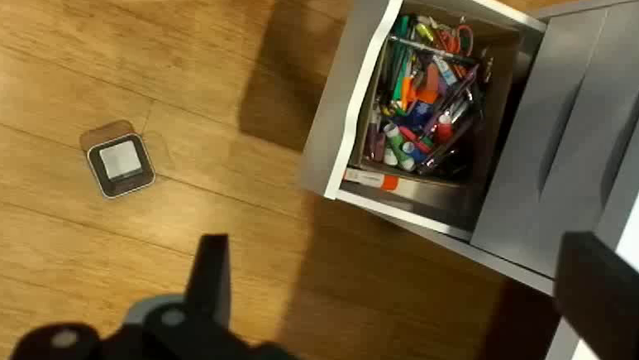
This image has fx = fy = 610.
Q1. How far off is the spot at (345, 90) from the spot at (617, 231)?
A1. About 38.9 centimetres.

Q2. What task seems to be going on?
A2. The gripper seems to be putting something into or taking something from an open drawer of pens and other small items.

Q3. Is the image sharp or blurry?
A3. Somewhat soft and grainy

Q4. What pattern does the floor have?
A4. Wood grain with plank lines

